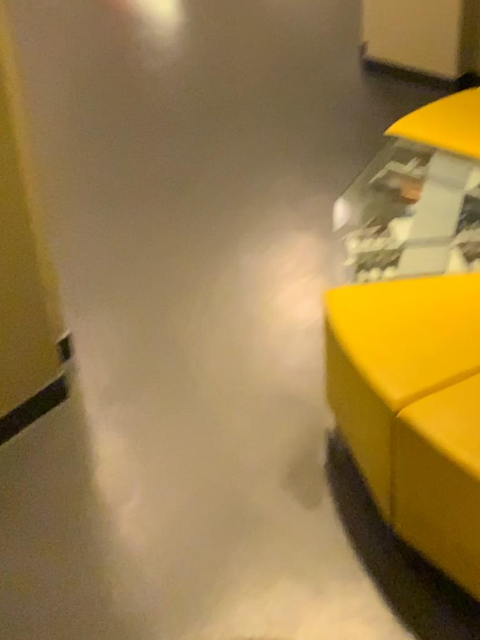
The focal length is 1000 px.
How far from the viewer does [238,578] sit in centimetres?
269

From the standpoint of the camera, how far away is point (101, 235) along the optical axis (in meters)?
4.07

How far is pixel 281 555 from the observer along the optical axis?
2.75m

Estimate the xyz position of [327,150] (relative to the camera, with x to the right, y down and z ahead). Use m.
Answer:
(0.40, -0.78, 4.55)

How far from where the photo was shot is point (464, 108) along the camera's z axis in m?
3.76

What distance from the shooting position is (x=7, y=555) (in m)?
2.80

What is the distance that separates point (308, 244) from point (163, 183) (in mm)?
813

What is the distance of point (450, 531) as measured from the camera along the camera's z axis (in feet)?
7.79

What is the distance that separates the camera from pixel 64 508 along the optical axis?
2.92 metres

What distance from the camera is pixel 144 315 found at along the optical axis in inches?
143

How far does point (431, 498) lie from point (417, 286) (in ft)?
2.09

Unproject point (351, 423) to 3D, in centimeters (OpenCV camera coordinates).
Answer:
(30, 27, 271)

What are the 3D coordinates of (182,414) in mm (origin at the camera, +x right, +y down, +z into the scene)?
(-181, 291, 3208)

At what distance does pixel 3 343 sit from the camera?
298cm
